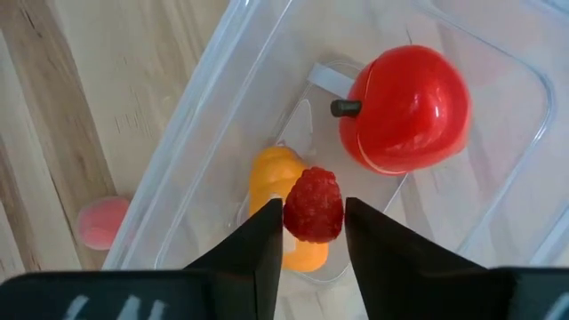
Can I get the width of the red raspberry? It measures about 2cm.
Where along the depth axis is the red raspberry, counting from the camera? 10cm.
